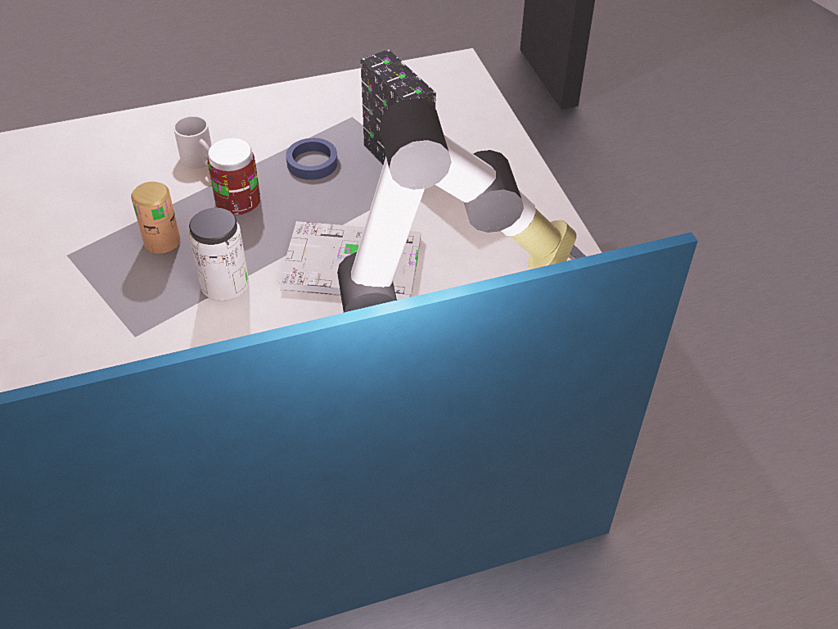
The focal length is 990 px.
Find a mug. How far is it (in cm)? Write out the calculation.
Pixel: (192, 141)
Edges: (188, 116), (198, 167)
Size in pixels = √((198 − 188)² + (167 − 116)²) = 52 px
Real size ≈ 10.2 cm
Depth = focal length × real size ÷ size in pixels = 990 × 10.2 ÷ 52 = 194.2 cm
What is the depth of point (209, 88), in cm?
319.7
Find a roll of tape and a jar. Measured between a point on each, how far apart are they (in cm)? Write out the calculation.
Roll of tape: pixel (315, 169), depth ≈ 191.1 cm
Jar: pixel (218, 254), depth ≈ 162.4 cm
Offset in the image plane ≈ 22.2 cm
Depth offset = 191.1 − 162.4 = 28.7 cm
Distance = √(offset in the image plane² + depth offset²) = √(22.2² + 28.7²) = 36.3 cm
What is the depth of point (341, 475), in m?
1.638
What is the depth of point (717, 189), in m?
2.887
